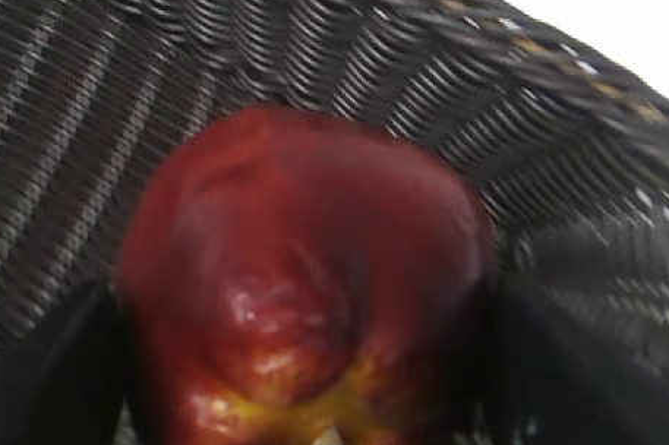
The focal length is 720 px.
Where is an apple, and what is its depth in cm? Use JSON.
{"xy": [303, 333], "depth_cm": 8.9}
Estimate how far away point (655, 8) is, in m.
0.27
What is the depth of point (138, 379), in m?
0.10
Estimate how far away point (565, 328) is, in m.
0.10
